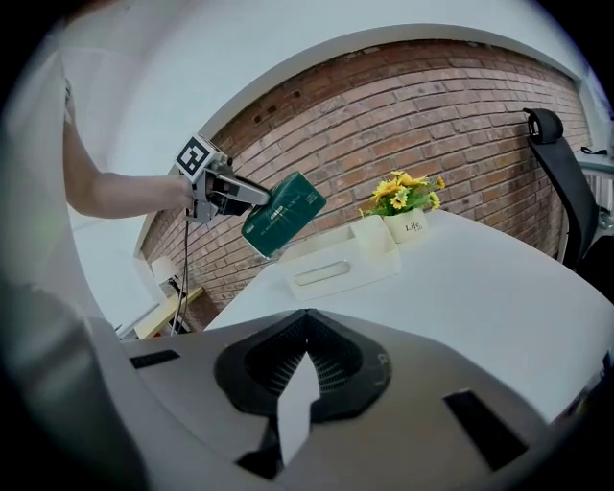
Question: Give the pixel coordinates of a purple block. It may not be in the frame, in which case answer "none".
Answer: none

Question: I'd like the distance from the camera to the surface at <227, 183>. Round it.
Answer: Estimated at 22 cm.

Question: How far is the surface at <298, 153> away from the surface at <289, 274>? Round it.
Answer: I'd say 46 cm.

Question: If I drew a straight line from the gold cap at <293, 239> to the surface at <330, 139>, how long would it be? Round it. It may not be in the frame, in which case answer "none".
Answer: none

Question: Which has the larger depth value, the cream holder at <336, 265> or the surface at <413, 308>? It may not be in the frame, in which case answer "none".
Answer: That would be the cream holder at <336, 265>.

